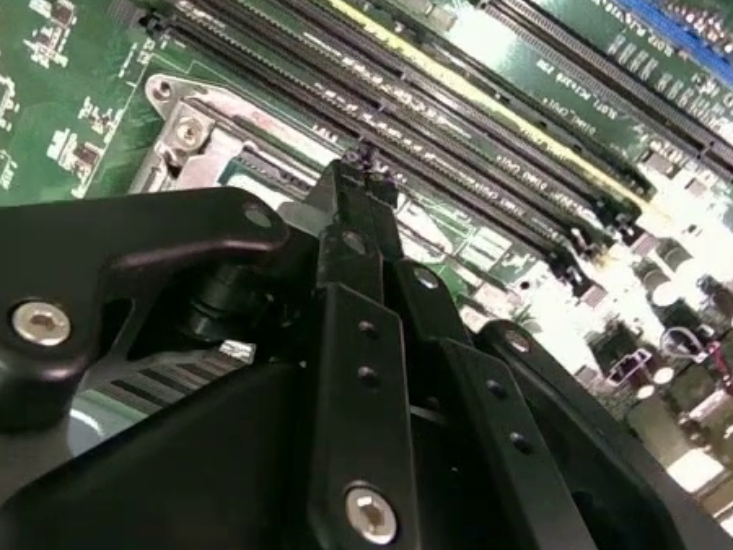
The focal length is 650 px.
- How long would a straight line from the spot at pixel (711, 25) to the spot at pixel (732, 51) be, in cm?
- 1.6cm.
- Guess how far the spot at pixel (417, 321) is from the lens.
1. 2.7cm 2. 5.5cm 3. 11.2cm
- 3
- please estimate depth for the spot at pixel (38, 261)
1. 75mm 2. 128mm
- 1
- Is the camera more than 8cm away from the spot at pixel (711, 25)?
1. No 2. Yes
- 2
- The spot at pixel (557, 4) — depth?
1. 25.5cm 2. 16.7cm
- 2
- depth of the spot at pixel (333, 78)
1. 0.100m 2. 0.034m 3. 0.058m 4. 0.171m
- 4
